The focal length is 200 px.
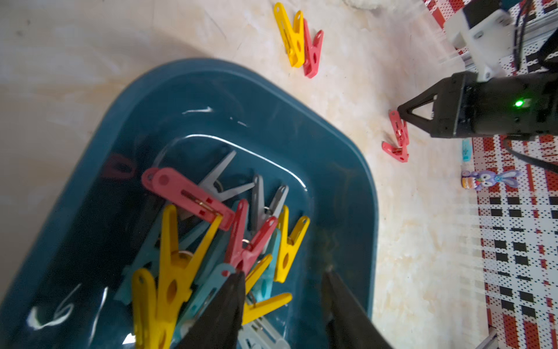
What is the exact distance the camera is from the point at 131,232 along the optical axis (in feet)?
0.373

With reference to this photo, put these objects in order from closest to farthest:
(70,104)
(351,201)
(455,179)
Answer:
1. (70,104)
2. (351,201)
3. (455,179)

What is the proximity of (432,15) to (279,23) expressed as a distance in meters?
0.509

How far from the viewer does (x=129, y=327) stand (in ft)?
0.358

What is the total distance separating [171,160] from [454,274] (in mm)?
523

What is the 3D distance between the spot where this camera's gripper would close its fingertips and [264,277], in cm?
5.6

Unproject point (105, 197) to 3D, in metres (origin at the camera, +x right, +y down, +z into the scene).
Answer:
(-0.069, 0.009, 0.077)

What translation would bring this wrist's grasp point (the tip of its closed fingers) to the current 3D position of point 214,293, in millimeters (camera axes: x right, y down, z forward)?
(-39, 15, 18)

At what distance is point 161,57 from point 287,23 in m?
0.119

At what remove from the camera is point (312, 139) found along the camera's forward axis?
13.6cm

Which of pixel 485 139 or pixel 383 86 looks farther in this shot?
pixel 485 139

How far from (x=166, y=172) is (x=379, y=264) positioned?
0.264 m

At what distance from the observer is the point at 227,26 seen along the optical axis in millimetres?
164

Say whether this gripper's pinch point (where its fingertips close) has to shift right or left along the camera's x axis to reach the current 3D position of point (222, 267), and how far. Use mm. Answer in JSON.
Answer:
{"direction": "left", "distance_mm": 33}

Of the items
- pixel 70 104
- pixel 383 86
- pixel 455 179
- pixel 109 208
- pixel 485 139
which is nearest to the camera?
pixel 109 208

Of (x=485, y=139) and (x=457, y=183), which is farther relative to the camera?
(x=485, y=139)

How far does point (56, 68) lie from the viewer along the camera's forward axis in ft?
0.346

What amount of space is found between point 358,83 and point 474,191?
0.496m

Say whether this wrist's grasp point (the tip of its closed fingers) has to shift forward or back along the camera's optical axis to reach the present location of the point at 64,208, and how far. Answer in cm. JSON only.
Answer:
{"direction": "back", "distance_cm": 3.8}

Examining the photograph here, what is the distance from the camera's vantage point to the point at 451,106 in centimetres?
21.8

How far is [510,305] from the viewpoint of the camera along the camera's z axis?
48.6 centimetres

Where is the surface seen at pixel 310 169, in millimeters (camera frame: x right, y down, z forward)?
(25, -3, 173)

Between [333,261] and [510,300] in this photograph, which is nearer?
[333,261]

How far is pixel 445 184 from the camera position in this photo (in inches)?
15.94

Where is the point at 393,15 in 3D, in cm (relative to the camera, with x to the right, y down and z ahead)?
(19.7, -26.0, 34.6)

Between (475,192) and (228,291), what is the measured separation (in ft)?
2.247

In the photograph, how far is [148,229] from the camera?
0.388 ft
